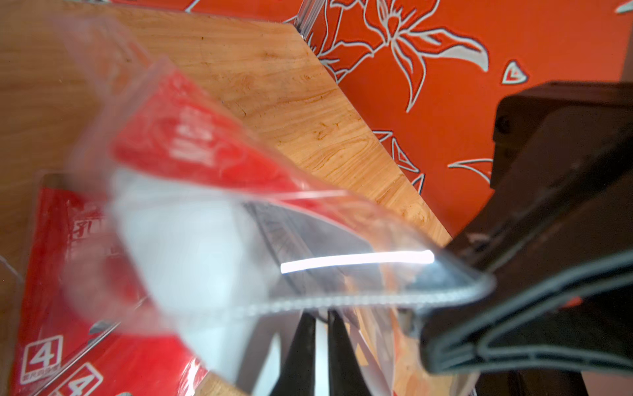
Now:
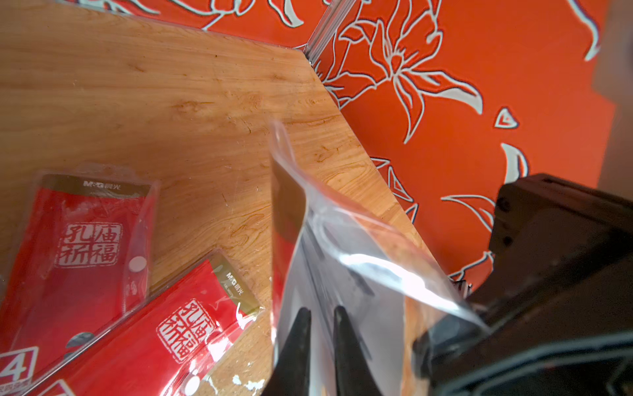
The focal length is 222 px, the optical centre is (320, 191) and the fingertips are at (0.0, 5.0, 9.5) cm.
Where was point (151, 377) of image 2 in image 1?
[170, 358]
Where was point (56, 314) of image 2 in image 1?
[75, 305]
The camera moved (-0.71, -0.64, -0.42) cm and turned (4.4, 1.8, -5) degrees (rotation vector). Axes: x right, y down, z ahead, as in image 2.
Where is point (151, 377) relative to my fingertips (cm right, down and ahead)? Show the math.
In image 1: (170, 358)
Lens distortion: small, but non-square pixels can throw off triangulation
Depth by eye ≈ 17.2 cm
Right of the camera ≈ -13.1 cm
Down from the camera ≈ 13.5 cm
From the fingertips = (right, down, depth) − fingertips = (-13.1, 13.5, 17.2) − (0.0, 5.0, 9.5) = (-13.1, 8.5, 7.7) cm
Is that point where the fingertips would close? no
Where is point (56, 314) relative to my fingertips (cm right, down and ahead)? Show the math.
In image 1: (75, 305)
Lens distortion: small
Corrected for the turn = (75, 305) rotated by (-4.4, -1.8, 5) degrees = (38, 308)
Shift in x = 38 − 56 = -18 px
Pixels from centre = 38 − 320 = -282 px
Depth = (focal length × move right − pixels from centre × move ahead) / shift = (222 × (-0.71) − (-282) × (-0.42)) / (-18) = (-157.62 − 118.44) / (-18) = -276.06 / (-18) = 15.3 cm
Right of the camera ≈ -18.2 cm
Down from the camera ≈ 7.9 cm
From the fingertips = (right, down, depth) − fingertips = (-18.2, 7.9, 15.3) − (0.0, 5.0, 9.5) = (-18.2, 2.9, 5.8) cm
Is that point where the fingertips would close? no
